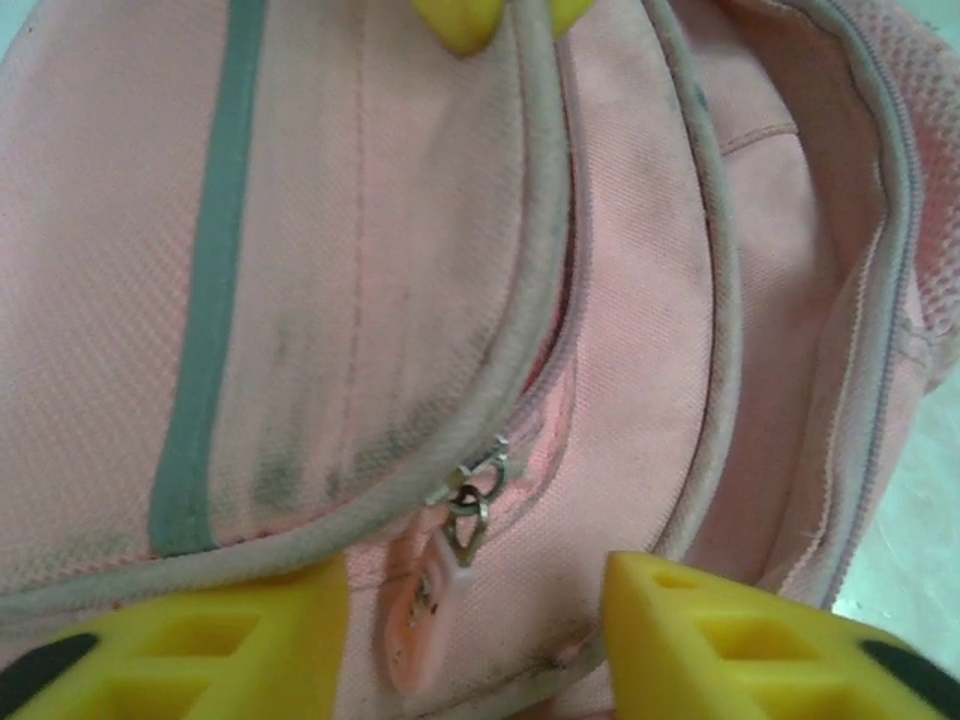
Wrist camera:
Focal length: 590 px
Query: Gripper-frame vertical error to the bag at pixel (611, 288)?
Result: 3.4 cm up
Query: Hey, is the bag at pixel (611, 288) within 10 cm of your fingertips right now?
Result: Yes
